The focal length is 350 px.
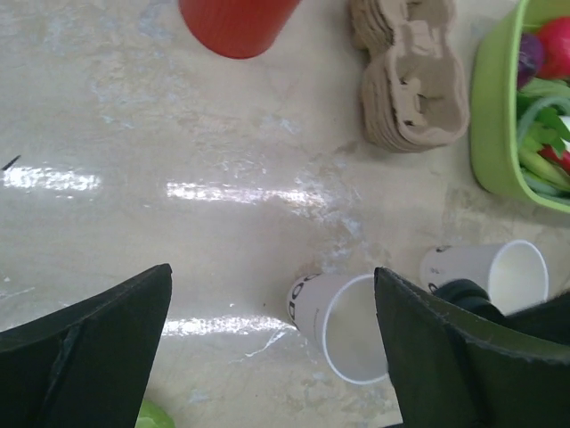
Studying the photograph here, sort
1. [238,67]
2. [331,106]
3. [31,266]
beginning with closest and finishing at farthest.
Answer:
[31,266] < [238,67] < [331,106]

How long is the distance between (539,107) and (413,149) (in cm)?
17.6

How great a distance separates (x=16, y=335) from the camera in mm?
76

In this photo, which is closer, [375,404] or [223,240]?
[223,240]

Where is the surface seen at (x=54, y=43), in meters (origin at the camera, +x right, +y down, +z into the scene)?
(-0.202, -0.149, 0.294)

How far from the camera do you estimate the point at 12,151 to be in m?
0.28

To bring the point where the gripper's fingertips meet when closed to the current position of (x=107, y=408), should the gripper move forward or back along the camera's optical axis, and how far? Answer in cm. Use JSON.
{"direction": "back", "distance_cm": 5.2}

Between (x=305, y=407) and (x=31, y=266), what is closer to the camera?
(x=31, y=266)

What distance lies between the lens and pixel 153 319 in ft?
0.42

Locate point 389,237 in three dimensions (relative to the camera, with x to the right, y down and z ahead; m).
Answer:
(0.120, 0.025, 0.422)

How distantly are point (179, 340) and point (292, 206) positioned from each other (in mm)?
174

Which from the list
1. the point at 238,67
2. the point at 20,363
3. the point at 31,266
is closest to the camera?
the point at 20,363

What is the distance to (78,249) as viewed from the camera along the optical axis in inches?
11.73

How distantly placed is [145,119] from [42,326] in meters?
0.28

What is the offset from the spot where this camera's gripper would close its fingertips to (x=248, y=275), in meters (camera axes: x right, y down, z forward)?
(-0.034, 0.035, 0.207)

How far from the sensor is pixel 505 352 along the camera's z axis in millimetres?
63

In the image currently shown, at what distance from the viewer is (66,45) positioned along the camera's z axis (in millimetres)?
298

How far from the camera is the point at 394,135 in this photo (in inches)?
13.41

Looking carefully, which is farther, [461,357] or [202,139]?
[202,139]

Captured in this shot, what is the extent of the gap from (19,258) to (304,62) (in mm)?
330

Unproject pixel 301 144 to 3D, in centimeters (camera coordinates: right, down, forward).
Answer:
(1.2, -8.0, 38.0)

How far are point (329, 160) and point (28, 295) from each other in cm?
31.0

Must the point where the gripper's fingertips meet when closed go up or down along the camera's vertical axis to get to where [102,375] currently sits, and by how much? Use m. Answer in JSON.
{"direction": "down", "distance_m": 0.019}

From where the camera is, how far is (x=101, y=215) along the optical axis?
30.5 centimetres

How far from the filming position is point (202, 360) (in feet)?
1.10

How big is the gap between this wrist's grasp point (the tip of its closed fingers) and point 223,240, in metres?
0.21

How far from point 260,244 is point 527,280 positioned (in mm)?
287
